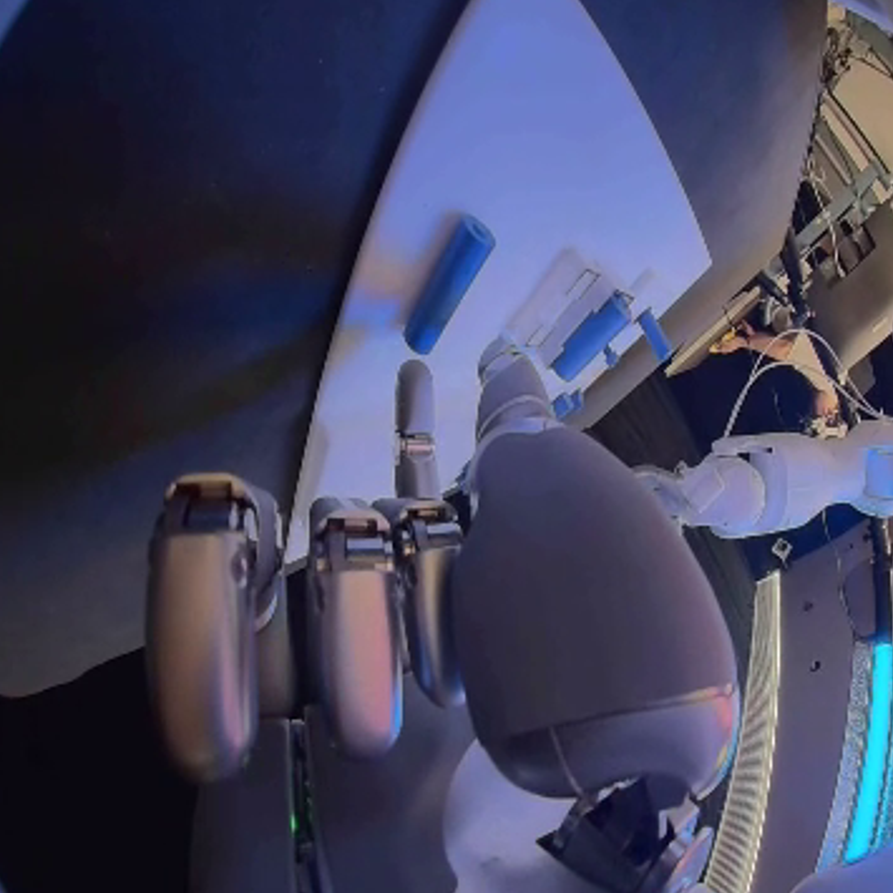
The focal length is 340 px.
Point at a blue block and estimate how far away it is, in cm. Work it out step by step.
Pixel: (471, 240)
Endpoints: (411, 343), (482, 224)
Apparent span = √((482 − 411)² + (343 − 224)²) = 139 px
Physical span ≈ 4.6 cm
Depth = focal length × physical span ÷ apparent span = 340 × 4.6 ÷ 139 = 11.3 cm
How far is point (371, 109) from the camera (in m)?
0.066
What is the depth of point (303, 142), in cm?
6.3
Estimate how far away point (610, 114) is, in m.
0.096
